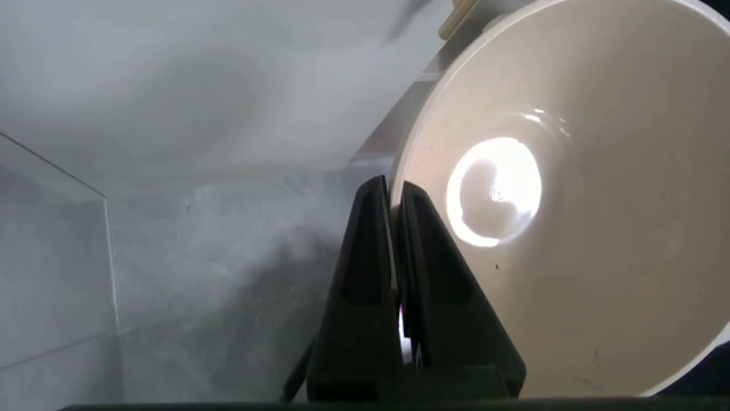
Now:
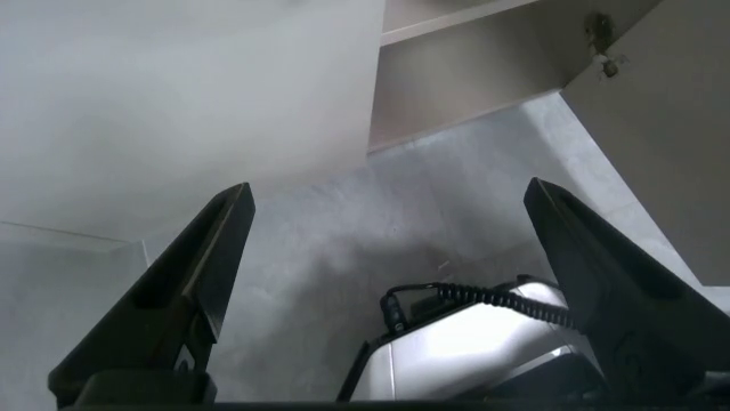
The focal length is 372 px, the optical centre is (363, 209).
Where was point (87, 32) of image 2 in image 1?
[252, 32]
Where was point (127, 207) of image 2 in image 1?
[141, 164]
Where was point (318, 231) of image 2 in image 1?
[285, 219]
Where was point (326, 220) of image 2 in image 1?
[293, 211]
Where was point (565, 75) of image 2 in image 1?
hidden
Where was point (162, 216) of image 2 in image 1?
[158, 179]
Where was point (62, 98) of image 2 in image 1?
[191, 69]
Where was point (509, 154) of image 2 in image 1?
hidden
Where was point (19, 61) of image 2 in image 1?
[194, 39]
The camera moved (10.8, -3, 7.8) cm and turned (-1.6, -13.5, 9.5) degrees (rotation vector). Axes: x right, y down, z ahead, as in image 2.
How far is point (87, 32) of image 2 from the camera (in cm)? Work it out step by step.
Same point in image 1: (252, 32)
Lens distortion: small
Without the rotation = (252, 32) rotated by (1.6, 13.5, -9.5) degrees = (314, 41)
Shift in x = 314 − 87 = 227 px
Pixels from centre = 314 − 363 = -49 px
Depth = (focal length × move right − pixels from centre × move ahead) / shift = (372 × 10.8 − (-49) × 7.8) / 227 = (4017.6 − (-382.2)) / 227 = 4399.8 / 227 = 19.4 cm
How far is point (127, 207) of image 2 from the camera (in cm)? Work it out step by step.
Same point in image 1: (141, 164)
Lens distortion: small
Without the rotation = (141, 164) rotated by (1.6, 13.5, -9.5) degrees = (242, 185)
Shift in x = 242 − 127 = 115 px
Pixels from centre = 242 − 363 = -121 px
Depth = (focal length × move right − pixels from centre × move ahead) / shift = (372 × 10.8 − (-121) × 7.8) / 115 = (4017.6 − (-943.8)) / 115 = 4961.4 / 115 = 43.1 cm
